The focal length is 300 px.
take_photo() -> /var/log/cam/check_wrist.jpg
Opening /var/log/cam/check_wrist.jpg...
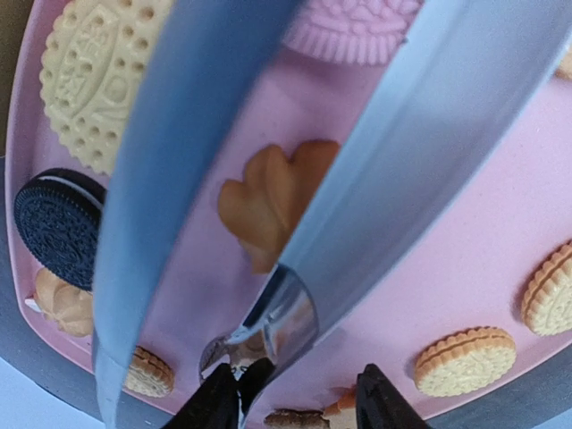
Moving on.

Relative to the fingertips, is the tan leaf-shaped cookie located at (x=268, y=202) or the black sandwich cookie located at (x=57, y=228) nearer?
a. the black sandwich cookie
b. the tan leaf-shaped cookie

b

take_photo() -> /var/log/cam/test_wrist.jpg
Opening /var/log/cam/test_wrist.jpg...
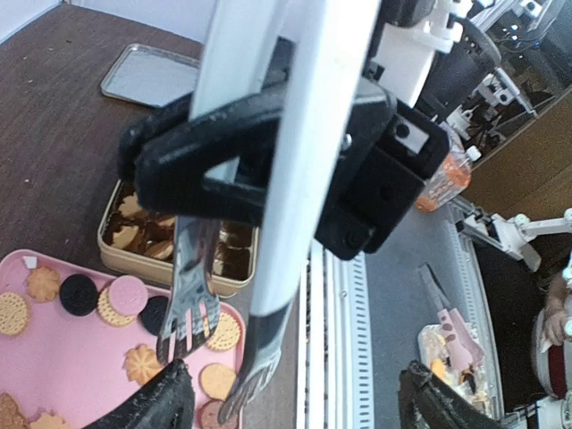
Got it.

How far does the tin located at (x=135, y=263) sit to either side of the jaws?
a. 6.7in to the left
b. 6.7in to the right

a

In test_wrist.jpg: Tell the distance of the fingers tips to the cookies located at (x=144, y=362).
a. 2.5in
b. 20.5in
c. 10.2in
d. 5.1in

c

